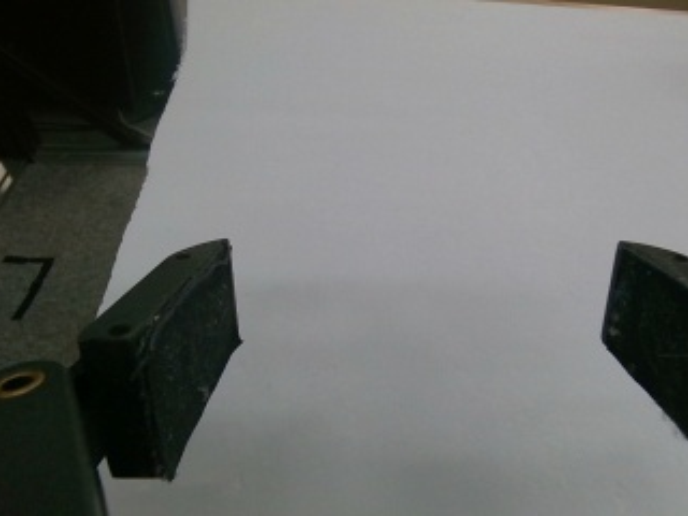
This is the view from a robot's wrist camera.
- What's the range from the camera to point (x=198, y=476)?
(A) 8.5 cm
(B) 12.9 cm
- (B) 12.9 cm
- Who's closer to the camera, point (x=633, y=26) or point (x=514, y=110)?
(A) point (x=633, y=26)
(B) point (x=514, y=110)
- (B) point (x=514, y=110)
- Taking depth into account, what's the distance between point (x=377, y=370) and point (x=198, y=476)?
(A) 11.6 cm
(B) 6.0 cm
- (B) 6.0 cm
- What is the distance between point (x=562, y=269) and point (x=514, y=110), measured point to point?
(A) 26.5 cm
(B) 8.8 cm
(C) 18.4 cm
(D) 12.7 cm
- (D) 12.7 cm
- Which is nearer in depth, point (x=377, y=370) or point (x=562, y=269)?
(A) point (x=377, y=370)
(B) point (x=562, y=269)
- (A) point (x=377, y=370)
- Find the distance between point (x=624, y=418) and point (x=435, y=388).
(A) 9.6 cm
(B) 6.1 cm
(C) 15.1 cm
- (B) 6.1 cm
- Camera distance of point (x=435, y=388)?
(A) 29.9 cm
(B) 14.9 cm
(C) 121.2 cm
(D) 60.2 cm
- (B) 14.9 cm
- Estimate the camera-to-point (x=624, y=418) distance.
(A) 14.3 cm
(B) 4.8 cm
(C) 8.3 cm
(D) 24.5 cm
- (A) 14.3 cm
